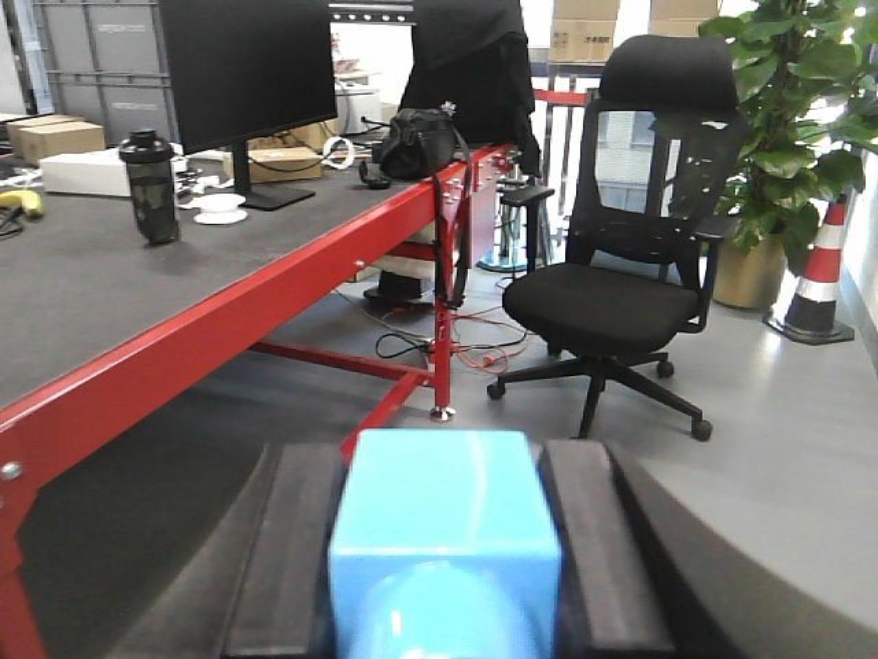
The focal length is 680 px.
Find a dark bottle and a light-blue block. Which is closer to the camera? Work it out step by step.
Dark bottle: at (147, 154), depth: about 117.8 cm
Light-blue block: at (446, 549), depth: about 8.4 cm
Comparison: 8.4 < 117.8
Answer: light-blue block
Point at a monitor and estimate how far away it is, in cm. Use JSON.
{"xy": [248, 62], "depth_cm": 142.9}
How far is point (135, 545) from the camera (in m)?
1.559
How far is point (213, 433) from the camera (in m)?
1.965
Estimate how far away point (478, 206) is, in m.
2.016
